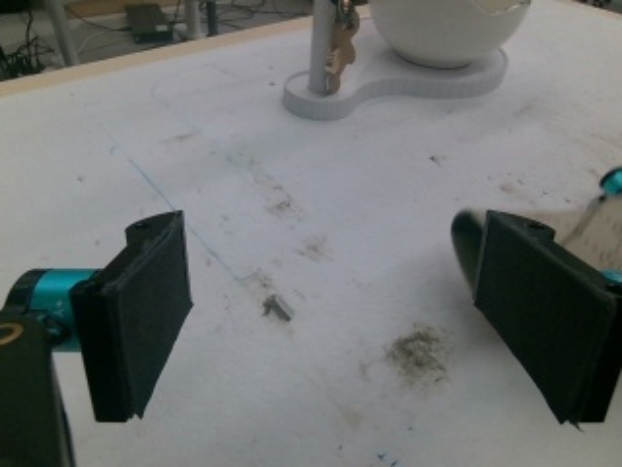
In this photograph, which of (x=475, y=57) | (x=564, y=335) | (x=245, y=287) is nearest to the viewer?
(x=564, y=335)

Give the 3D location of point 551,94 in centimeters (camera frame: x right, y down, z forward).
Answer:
(21.9, -12.7, 39.2)

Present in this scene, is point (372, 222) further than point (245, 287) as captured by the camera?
Yes

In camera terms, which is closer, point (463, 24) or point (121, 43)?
point (463, 24)

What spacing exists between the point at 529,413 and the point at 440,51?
29.1cm

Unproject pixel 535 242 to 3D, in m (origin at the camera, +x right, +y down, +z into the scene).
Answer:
(0.045, 0.002, 0.087)

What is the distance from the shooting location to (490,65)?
0.396m

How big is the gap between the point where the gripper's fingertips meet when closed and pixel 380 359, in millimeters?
88

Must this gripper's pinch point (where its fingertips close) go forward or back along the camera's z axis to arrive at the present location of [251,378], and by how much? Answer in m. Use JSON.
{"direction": "forward", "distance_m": 0.058}

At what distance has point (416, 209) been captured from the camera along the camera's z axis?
0.258 metres

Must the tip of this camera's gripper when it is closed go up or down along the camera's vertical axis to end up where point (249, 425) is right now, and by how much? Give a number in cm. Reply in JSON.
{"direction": "down", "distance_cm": 6.5}

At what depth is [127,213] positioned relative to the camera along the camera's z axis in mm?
235

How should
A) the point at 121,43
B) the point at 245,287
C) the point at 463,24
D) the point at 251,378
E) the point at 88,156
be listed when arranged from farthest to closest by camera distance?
1. the point at 121,43
2. the point at 463,24
3. the point at 88,156
4. the point at 245,287
5. the point at 251,378

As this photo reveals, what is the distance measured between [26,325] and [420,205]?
0.751 feet

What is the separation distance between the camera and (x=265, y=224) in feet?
0.778

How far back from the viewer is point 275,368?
0.176 m

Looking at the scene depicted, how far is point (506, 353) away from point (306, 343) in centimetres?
9.0

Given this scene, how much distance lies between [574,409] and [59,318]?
0.305ft

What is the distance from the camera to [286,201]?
253 millimetres

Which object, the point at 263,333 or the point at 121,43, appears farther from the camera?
the point at 121,43

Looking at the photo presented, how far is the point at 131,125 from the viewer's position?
30.0cm

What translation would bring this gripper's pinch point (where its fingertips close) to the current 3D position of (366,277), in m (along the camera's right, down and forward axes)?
(0.023, 0.015, 0.102)

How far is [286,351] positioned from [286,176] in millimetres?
125

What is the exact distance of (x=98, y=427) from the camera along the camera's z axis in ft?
0.502

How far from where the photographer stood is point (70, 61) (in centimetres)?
155.0

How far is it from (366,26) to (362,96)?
0.146m

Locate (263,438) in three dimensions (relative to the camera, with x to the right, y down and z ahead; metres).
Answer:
(-0.018, 0.076, 0.155)
